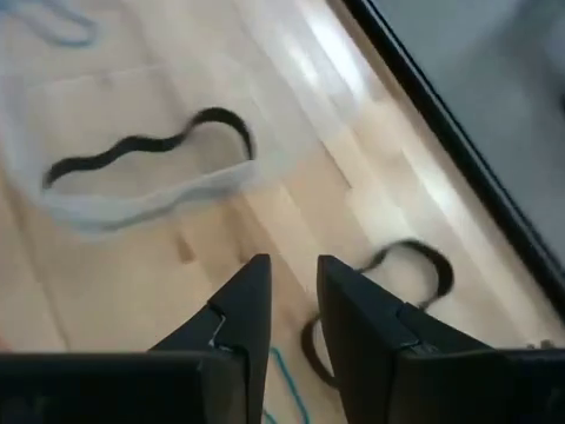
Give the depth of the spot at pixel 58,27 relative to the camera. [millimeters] 282
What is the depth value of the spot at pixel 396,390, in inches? 2.5
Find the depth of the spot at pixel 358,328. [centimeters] 7.8
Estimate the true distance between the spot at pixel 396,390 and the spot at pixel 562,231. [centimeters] 208.1
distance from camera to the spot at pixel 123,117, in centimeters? 27.2
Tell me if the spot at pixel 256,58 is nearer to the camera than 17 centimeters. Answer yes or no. No.
